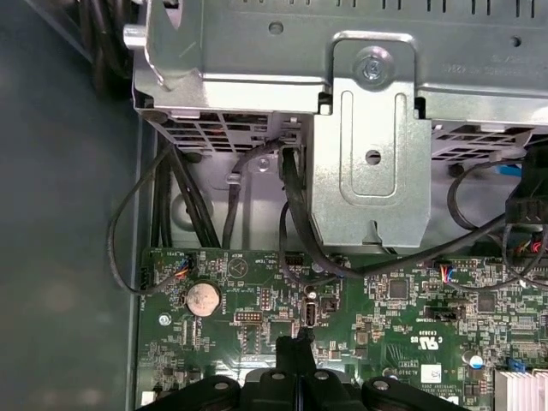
[request] Which of the surface at <349, 109> or the surface at <486, 198> is the shorter distance from the camera? Format: JSON
[reply] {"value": "surface at <349, 109>"}
[request] Can you measure the round coin battery located at <203, 296> to the metal drive cage located at <368, 163>, in cm? Format: JSON
[reply] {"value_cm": 12.9}
[request] Next: depth of the round coin battery located at <203, 296> minus depth of the metal drive cage located at <368, 163>. Report lengths in cm. Format: JSON
[reply] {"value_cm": 7.1}
[request] Range to the surface at <502, 303>, in cm? Format: JSON
[reply] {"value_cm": 21.9}
[request] So which is further, the surface at <206, 126> or the surface at <121, 344>? Format: JSON
[reply] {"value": "surface at <121, 344>"}
